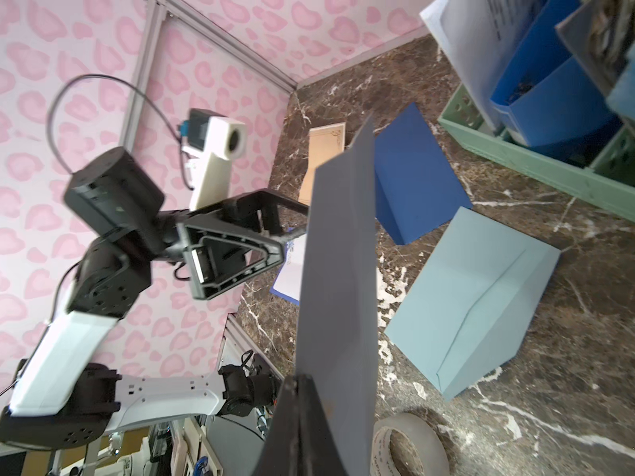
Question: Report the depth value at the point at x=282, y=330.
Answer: 25.9 in

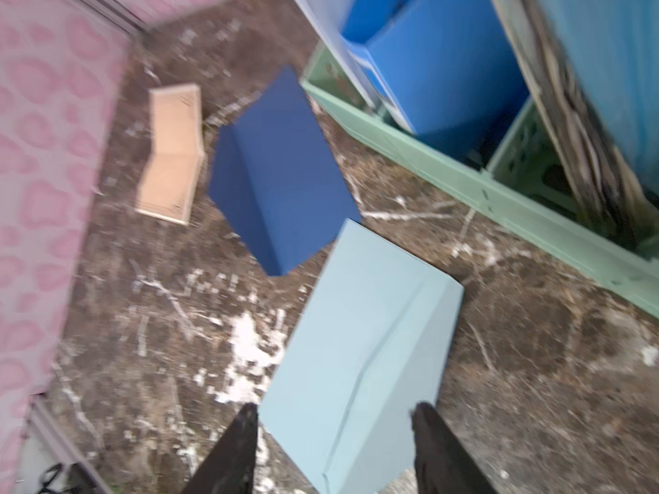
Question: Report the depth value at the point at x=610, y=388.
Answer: 8.0 in

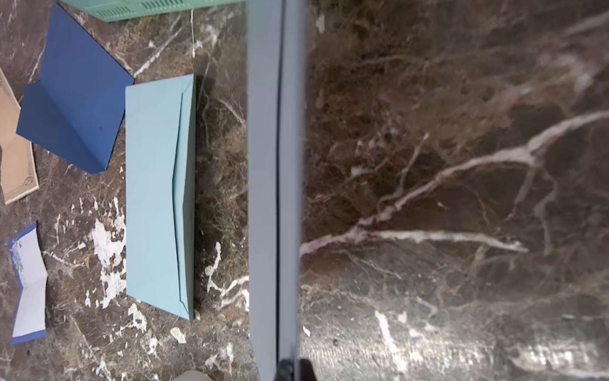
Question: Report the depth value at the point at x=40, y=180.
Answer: 17.3 in

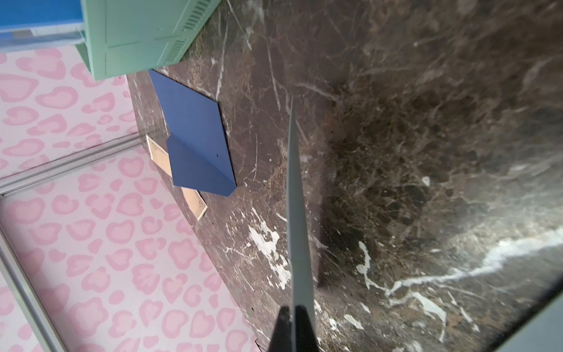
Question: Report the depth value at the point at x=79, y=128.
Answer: 25.9 in

